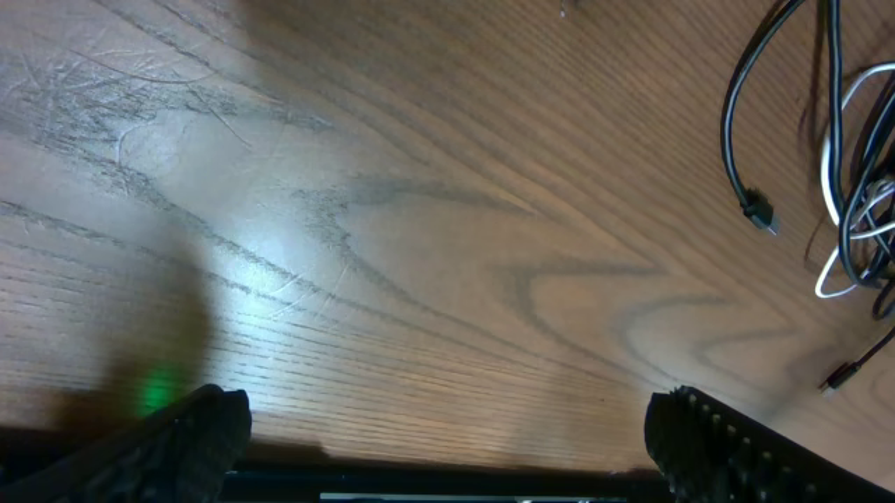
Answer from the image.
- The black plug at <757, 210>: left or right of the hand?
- right
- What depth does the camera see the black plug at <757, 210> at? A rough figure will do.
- 27 cm
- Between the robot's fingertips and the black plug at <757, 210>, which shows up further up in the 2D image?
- the black plug at <757, 210>
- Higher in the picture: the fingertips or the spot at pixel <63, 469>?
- the fingertips
